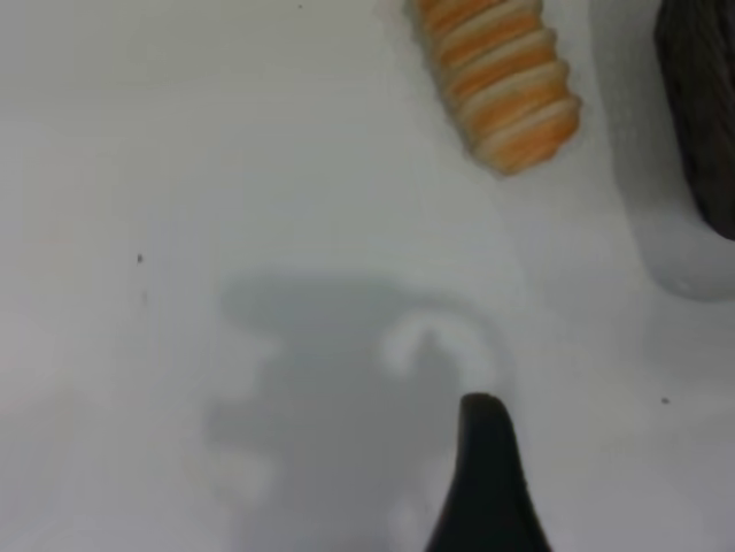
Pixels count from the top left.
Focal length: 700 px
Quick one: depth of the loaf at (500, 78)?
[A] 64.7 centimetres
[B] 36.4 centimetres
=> B
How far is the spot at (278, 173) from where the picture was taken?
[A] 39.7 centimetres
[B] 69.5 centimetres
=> A
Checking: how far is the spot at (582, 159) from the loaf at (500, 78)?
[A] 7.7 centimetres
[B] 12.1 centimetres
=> A
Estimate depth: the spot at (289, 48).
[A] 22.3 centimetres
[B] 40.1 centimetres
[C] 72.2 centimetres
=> B
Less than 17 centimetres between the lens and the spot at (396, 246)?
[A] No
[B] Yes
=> A
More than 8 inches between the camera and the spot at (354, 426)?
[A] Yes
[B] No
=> A
